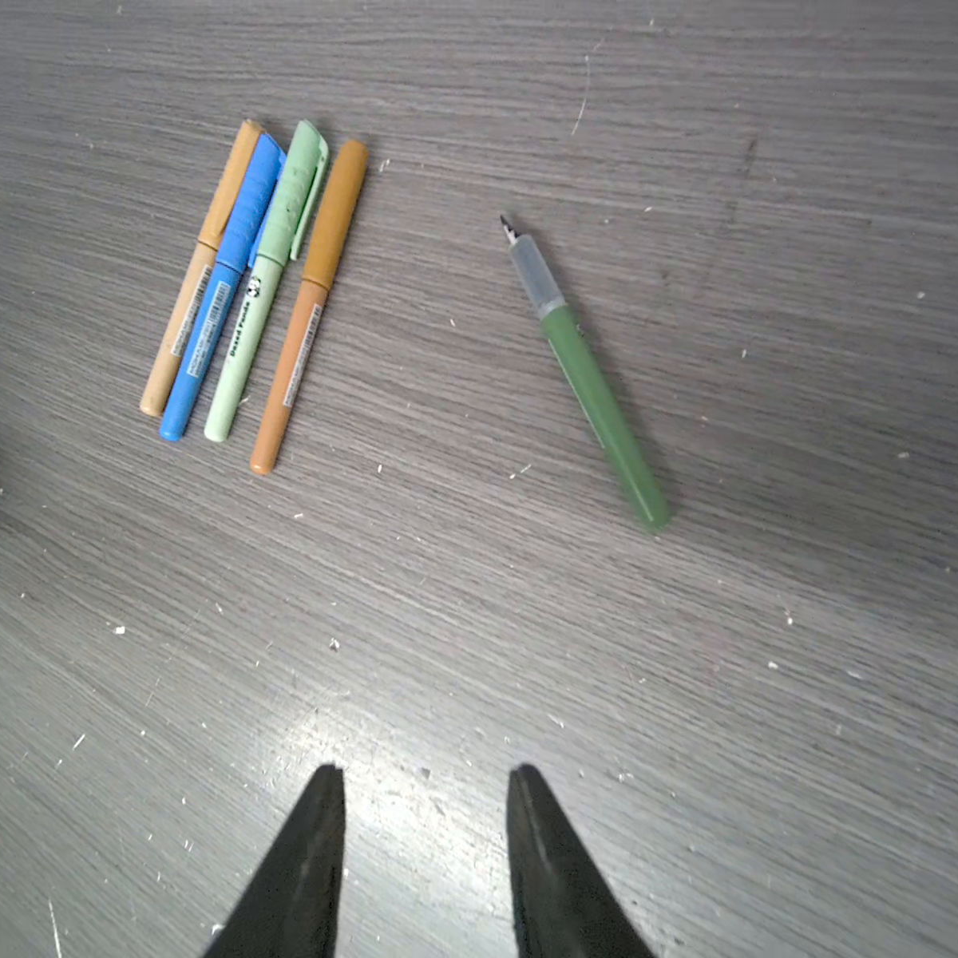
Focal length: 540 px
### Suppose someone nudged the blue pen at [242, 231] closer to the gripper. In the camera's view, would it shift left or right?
Right

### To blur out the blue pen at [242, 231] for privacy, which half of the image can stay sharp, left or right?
Right

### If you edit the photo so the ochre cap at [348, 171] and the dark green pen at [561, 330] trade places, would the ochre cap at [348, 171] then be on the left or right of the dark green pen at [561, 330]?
Right

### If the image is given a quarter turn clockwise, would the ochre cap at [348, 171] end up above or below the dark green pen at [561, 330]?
Above

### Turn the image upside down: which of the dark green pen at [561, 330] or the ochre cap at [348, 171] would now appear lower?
The ochre cap

